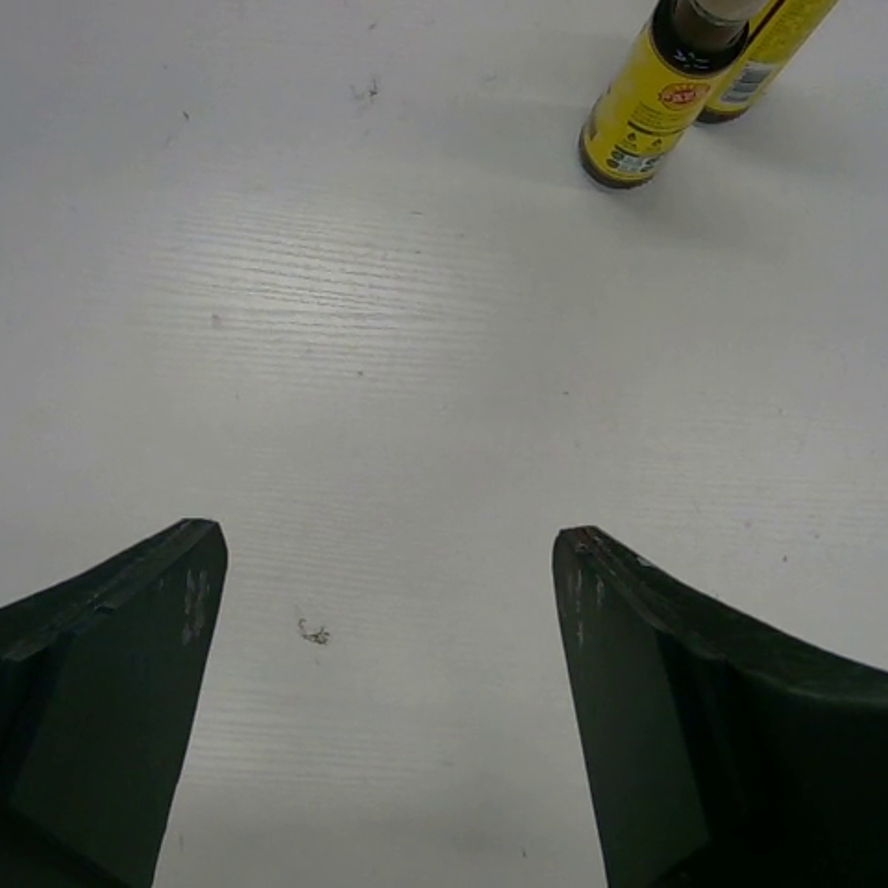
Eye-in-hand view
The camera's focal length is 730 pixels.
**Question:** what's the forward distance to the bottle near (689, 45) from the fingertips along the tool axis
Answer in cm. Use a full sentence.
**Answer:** The bottle near (689, 45) lies ahead of the gripper tips, along the gripper axis, by 19.9 cm.

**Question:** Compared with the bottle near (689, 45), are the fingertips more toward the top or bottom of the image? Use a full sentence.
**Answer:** The fingertips are closer to the bottom edge than the bottle near (689, 45).

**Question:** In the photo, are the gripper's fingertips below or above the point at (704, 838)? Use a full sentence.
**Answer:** The gripper's fingertips appear above the point at (704, 838) in the photo.

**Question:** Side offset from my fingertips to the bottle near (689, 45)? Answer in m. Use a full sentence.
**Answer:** With respect to the gripper tips, the lateral displacement of the bottle near (689, 45) is 0.105 m to the right.

